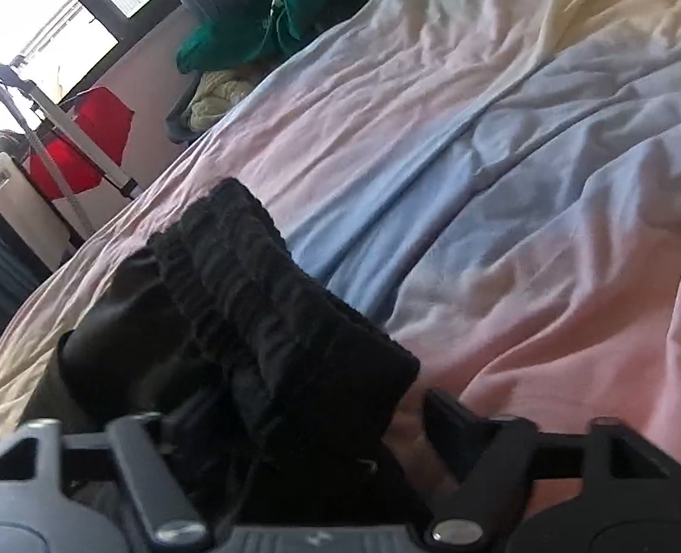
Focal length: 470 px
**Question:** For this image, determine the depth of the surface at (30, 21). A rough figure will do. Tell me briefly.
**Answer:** Around 151cm.

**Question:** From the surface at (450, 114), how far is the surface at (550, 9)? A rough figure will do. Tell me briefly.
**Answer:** Best guess: 17cm.

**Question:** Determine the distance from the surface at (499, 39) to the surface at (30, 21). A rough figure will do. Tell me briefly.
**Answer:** 204cm or so.

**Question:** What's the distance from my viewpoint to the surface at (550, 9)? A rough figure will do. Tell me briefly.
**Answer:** Approximately 37cm.

